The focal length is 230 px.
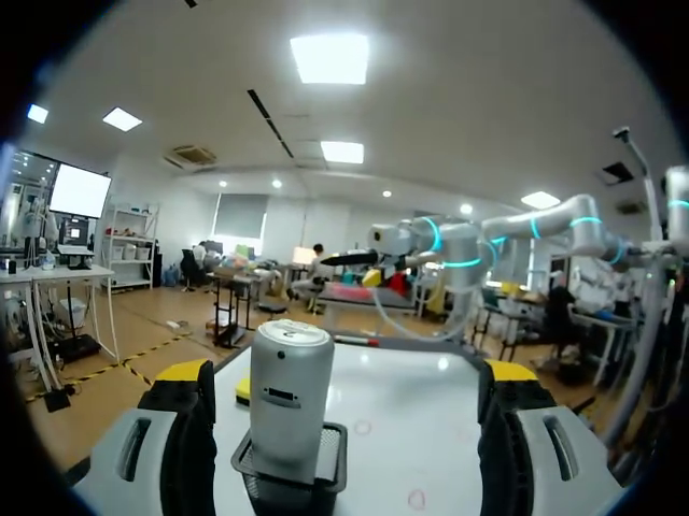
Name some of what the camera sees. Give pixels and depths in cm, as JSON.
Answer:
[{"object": "grey probe", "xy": [290, 399], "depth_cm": 10.4}]

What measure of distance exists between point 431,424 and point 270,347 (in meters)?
0.335

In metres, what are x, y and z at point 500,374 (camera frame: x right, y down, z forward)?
(0.062, 0.045, 0.071)

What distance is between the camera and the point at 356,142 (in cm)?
278.1

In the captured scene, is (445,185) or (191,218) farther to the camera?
(191,218)

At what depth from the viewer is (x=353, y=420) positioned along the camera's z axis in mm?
297

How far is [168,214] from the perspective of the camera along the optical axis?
3.736m

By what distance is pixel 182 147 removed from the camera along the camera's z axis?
8.790ft

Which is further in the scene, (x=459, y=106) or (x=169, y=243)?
(x=169, y=243)

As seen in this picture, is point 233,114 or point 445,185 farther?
point 445,185

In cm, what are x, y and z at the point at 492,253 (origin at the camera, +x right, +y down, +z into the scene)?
(44.9, -4.1, 61.9)

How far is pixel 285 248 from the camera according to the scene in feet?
15.985

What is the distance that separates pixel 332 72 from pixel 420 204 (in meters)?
3.754

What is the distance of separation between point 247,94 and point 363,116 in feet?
4.347

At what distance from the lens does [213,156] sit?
3192 millimetres

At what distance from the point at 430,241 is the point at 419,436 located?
17.58 inches

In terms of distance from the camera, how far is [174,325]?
6.856ft

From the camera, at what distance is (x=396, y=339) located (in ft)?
2.474
